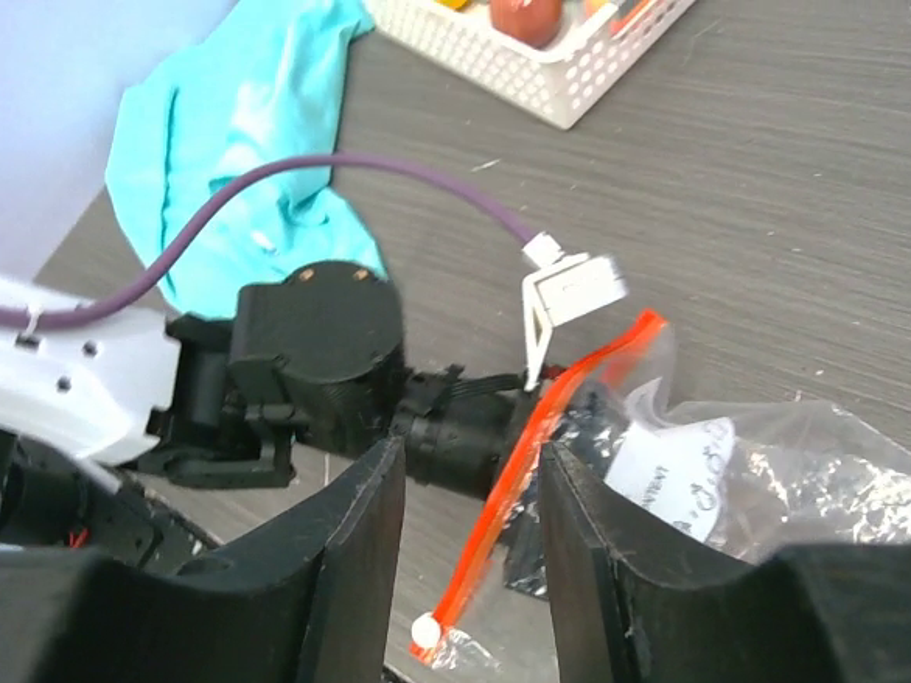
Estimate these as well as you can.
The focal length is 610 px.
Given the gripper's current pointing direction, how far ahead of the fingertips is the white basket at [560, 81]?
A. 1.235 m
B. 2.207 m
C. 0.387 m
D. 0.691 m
C.
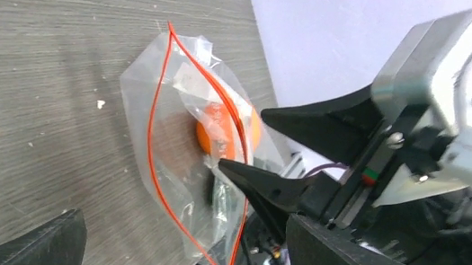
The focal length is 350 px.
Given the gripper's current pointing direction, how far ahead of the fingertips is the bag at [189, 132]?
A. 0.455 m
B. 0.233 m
B.
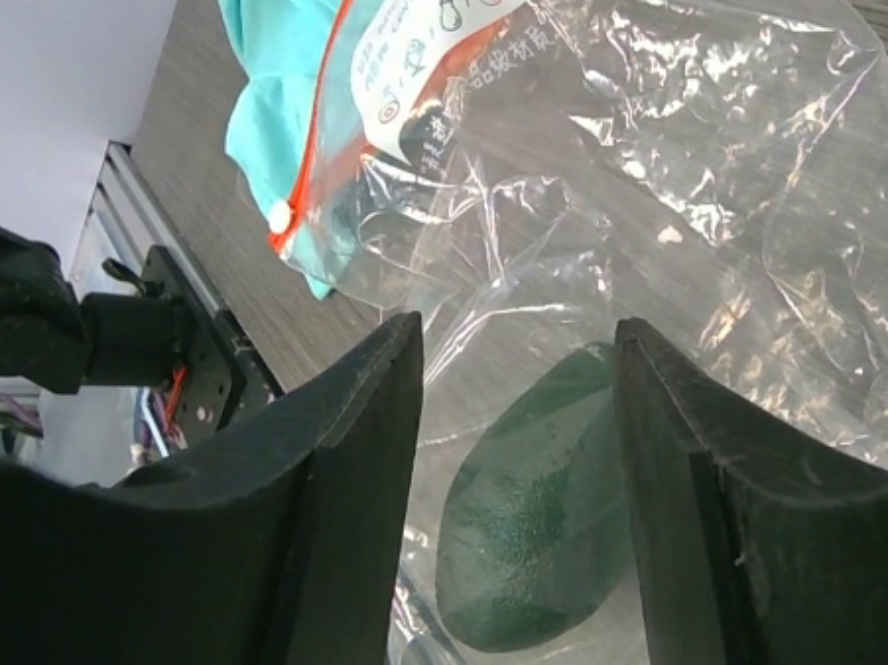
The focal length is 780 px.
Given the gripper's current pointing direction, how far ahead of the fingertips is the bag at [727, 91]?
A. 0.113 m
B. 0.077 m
A.
